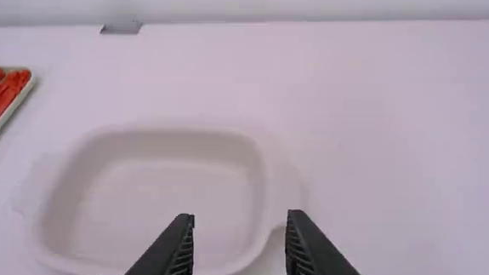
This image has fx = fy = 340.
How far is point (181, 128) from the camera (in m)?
0.33
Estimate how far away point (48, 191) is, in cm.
27.8
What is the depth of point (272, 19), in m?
0.56
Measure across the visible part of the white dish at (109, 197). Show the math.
Physical size ≈ 22.4 cm
Edges: (24, 201), (298, 201)
Size in pixels = 298 − 24 = 274 px
